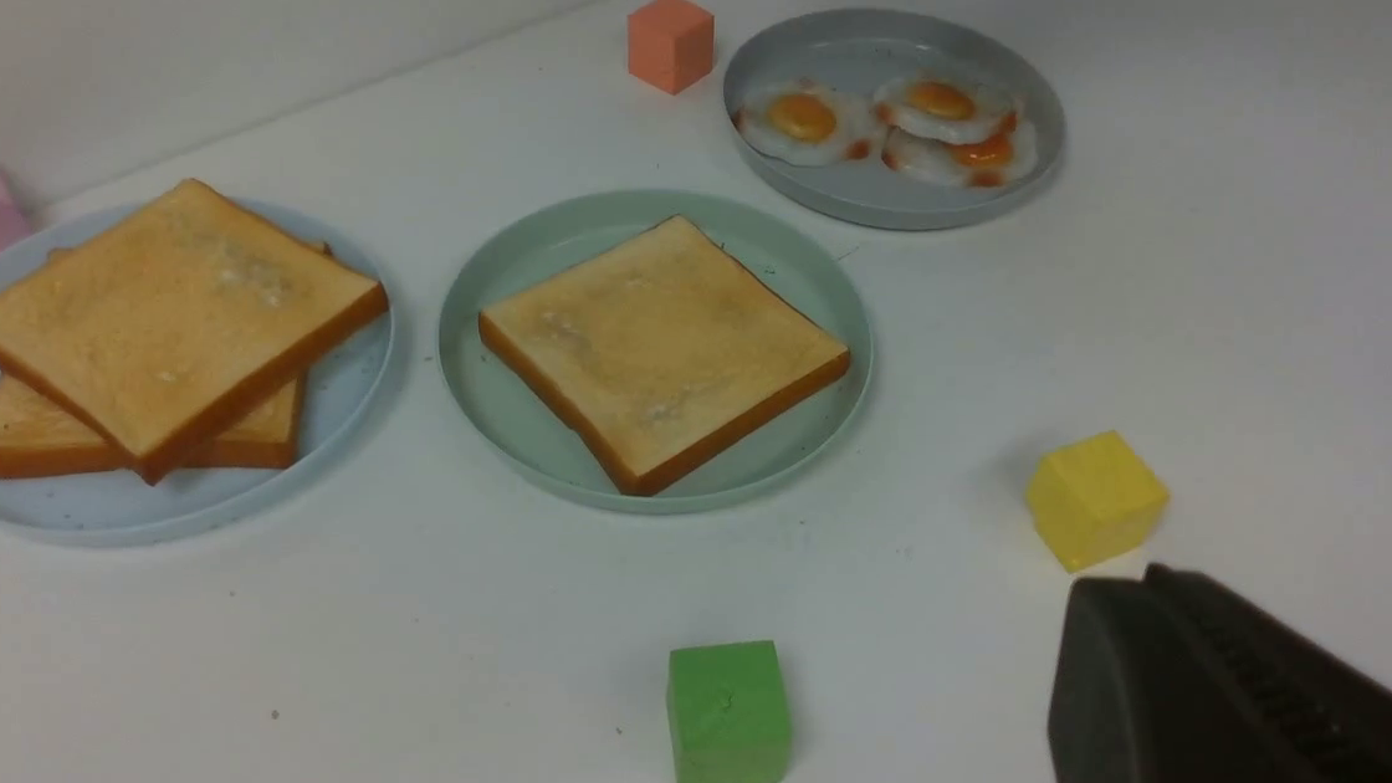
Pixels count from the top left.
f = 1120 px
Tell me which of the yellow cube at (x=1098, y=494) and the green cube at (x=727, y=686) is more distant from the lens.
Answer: yellow cube
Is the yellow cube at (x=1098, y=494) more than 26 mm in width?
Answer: yep
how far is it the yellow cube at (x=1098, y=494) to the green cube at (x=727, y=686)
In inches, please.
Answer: 6.3
